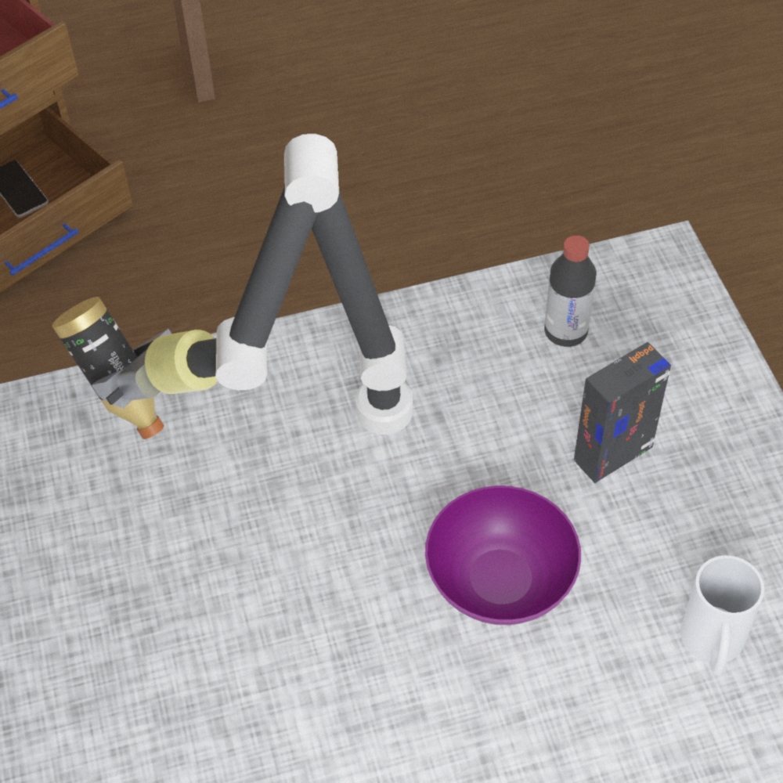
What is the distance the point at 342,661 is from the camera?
162.0cm

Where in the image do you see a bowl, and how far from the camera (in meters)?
(503,554), 1.690 meters

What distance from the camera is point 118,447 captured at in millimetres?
1791

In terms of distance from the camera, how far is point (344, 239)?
1526 mm

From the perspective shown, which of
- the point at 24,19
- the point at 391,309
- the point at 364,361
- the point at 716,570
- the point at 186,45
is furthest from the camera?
the point at 186,45

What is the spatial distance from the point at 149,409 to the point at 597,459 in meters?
0.523

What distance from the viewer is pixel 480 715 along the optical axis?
1.581 metres

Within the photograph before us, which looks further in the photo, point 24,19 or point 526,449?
point 24,19

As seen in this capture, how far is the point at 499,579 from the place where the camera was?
5.482 ft

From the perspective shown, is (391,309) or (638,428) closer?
(638,428)

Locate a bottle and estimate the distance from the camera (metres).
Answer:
(570, 294), 1.783 metres

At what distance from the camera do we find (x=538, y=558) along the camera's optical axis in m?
1.682

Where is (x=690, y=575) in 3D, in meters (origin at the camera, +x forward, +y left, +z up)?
(1.674, -0.338, -0.209)

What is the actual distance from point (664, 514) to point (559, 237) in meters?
1.448

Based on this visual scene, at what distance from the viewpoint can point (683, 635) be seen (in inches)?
63.66

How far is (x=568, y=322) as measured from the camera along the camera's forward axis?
182.7 cm

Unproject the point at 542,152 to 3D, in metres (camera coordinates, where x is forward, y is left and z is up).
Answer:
(3.237, -0.330, 0.524)

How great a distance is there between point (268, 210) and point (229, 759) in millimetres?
1775

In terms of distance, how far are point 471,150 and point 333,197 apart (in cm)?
183.4
